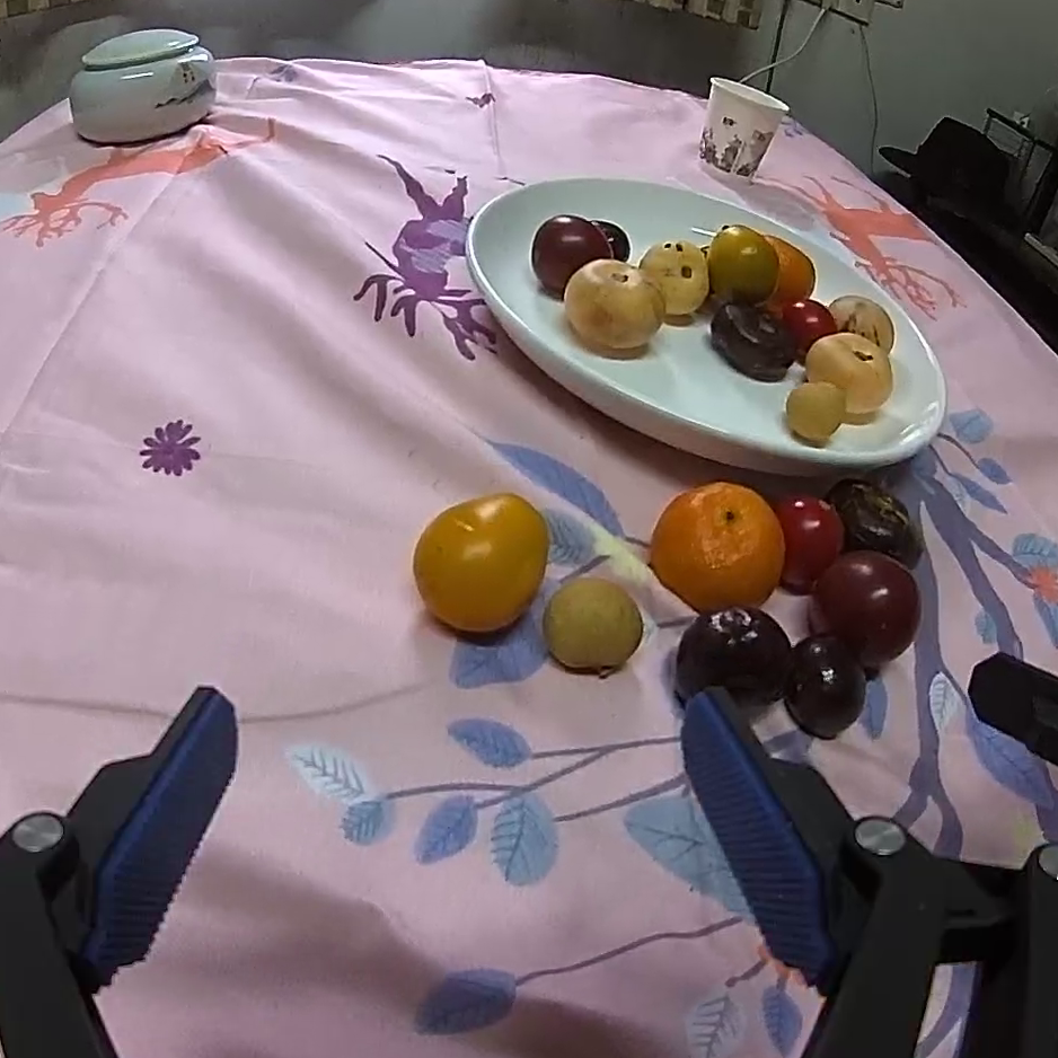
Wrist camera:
How far is the small red tomato seen at (810, 523) away from the dark brown fruit seen at (735, 651)?
Answer: 70 millimetres.
Depth reading at the small tan round fruit seen at (591, 620)?
Answer: 192 millimetres.
Please report the distance between the lens and the small red tomato seen at (810, 523).
Answer: 219 millimetres.
